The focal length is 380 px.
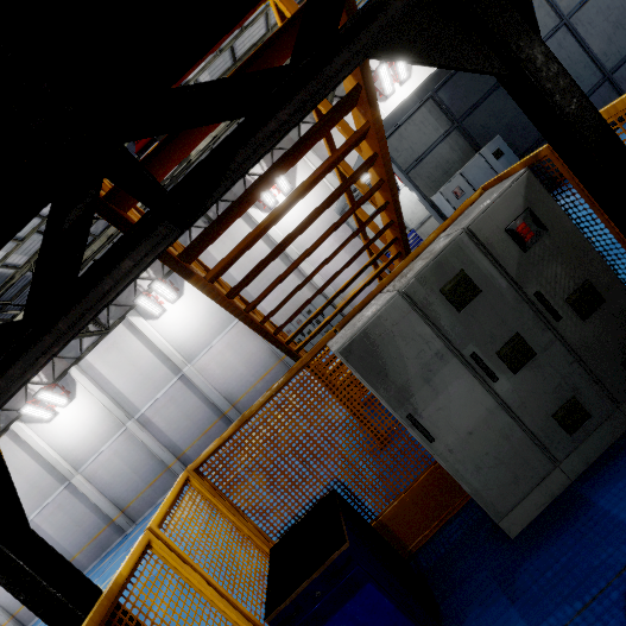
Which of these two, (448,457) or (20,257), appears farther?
(20,257)

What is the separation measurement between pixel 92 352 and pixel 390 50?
68.8 feet

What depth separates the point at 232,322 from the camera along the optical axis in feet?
64.5

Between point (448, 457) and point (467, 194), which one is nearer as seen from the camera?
point (448, 457)

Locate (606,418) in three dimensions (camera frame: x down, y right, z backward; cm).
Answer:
(88, 242, -306)

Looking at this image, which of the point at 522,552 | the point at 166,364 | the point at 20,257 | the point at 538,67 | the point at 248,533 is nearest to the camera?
the point at 538,67

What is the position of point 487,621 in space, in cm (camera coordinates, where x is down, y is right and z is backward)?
(229, 130, -267)

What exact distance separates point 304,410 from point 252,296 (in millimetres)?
16401

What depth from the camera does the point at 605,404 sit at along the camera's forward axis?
3.06 metres

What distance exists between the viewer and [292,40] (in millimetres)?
2652

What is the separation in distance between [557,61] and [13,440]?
24.9 meters

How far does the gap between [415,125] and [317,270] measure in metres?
7.98

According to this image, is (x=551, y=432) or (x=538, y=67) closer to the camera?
(x=538, y=67)

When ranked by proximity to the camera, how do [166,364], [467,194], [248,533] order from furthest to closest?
[166,364], [467,194], [248,533]

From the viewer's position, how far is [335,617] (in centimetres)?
260

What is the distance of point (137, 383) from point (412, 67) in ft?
70.1

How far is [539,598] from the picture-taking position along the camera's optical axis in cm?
254

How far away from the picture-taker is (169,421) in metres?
19.5

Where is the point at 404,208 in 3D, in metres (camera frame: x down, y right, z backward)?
(-4.87, 4.31, -18.14)

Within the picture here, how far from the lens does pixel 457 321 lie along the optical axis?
9.75ft

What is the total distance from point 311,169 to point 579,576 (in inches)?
773

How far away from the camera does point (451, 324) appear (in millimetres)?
2970

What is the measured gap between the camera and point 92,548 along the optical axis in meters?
19.4
